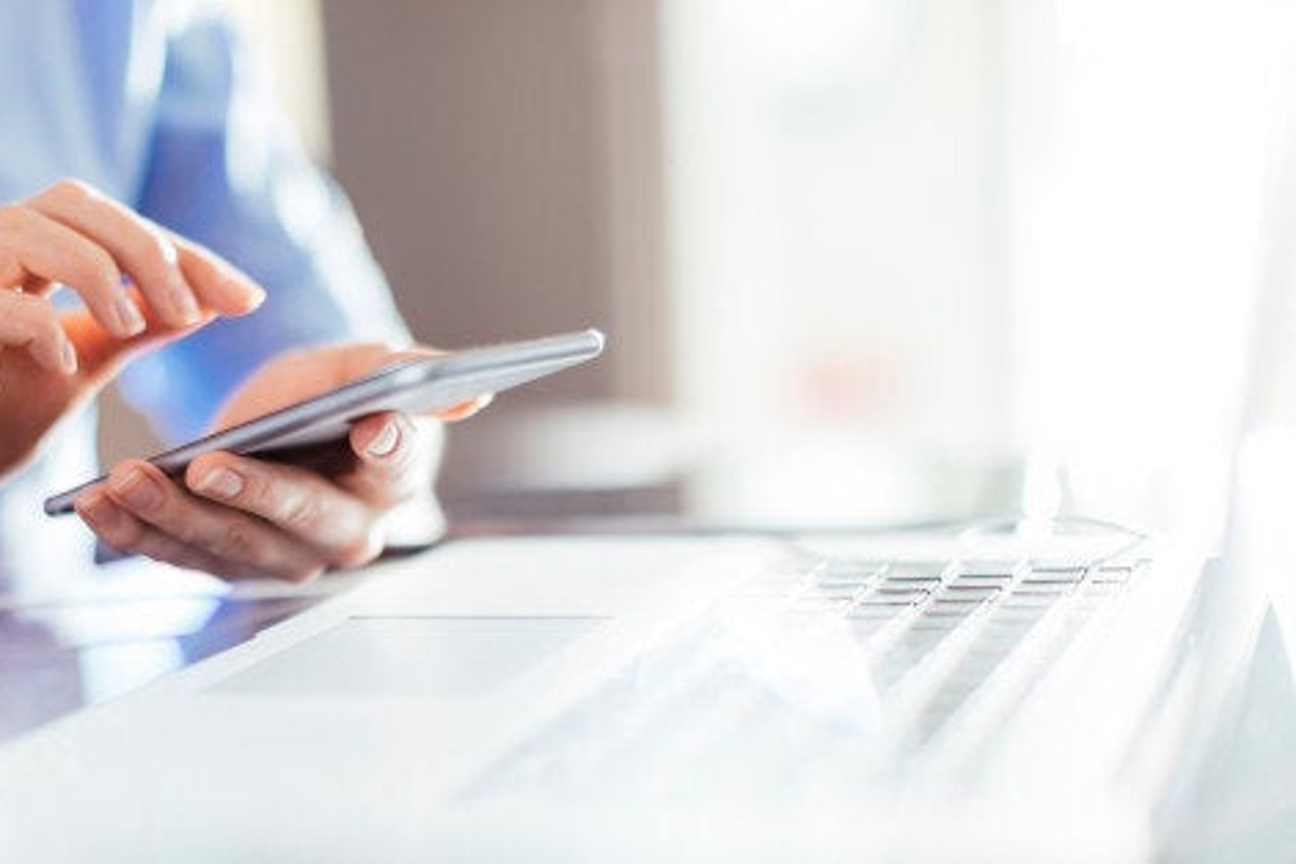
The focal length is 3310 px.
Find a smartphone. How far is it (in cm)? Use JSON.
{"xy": [378, 397], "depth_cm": 86.9}
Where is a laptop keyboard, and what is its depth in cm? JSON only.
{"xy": [813, 678], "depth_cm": 75.7}
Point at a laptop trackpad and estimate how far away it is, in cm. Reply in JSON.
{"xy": [408, 656], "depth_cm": 82.0}
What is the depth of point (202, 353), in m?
1.267
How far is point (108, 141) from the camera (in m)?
1.214
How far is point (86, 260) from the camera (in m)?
0.932
